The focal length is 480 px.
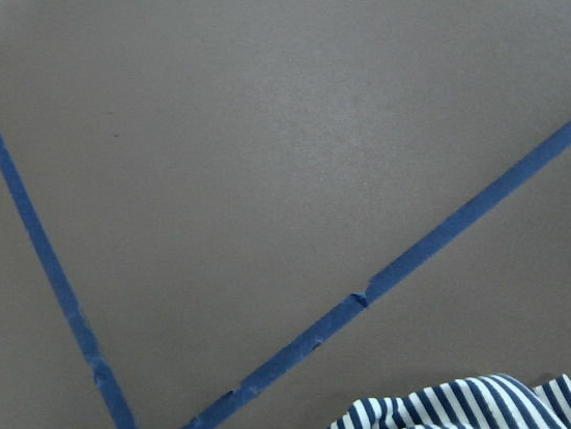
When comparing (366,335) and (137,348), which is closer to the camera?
(366,335)

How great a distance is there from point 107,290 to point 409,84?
21.2 cm

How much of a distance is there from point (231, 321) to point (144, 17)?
248mm

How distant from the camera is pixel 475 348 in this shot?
0.21 m

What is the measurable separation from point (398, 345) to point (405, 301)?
0.070ft

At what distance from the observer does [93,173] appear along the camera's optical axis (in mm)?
314

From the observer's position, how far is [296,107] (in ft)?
0.96

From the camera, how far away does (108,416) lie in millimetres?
246

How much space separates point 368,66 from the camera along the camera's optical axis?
29.2cm

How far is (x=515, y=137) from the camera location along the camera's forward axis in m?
0.25

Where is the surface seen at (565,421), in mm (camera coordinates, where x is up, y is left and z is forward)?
(-84, -113, 192)

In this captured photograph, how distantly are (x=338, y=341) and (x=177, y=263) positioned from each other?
100mm

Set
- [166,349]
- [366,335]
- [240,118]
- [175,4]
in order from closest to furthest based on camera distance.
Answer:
[366,335]
[166,349]
[240,118]
[175,4]

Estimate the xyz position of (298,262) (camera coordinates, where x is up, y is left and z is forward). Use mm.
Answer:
(-25, -7, 252)

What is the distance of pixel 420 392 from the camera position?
20.3 centimetres

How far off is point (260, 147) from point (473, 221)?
128 millimetres

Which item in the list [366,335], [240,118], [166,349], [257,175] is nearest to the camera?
[366,335]

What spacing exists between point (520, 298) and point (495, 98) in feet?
0.37

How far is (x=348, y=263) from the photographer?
245mm

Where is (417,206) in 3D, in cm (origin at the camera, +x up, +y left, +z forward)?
(0.4, -6.9, 24.8)

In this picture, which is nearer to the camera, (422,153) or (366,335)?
(366,335)

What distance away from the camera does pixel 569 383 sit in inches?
7.71
